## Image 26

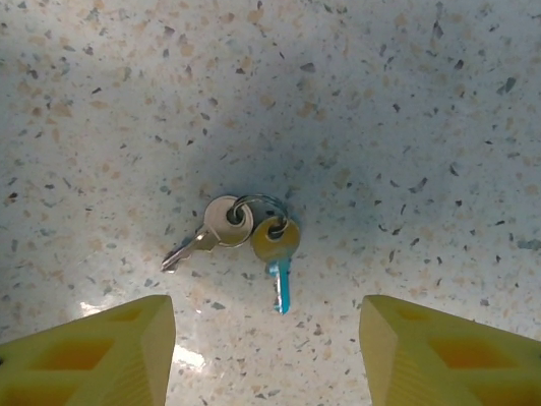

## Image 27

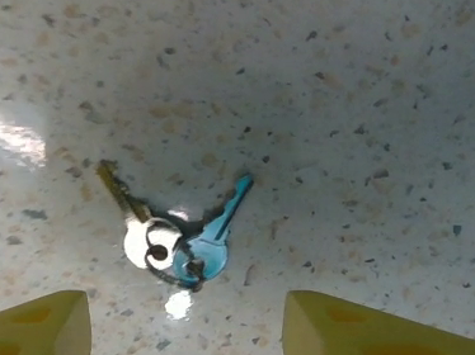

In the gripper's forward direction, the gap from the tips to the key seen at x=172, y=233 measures 0.028 m.
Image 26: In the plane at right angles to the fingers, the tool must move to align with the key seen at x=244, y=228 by 0.006 m to the left and 0.008 m up.
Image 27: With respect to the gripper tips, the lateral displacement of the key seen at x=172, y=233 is 0.003 m to the left.
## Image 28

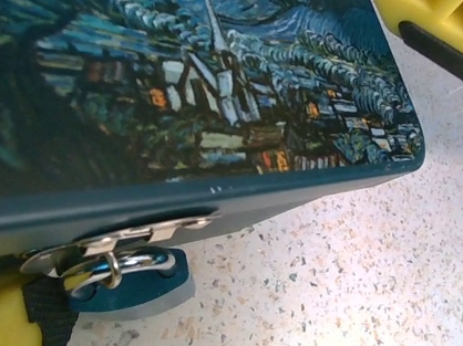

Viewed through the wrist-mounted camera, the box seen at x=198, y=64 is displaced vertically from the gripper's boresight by 0.052 m up.
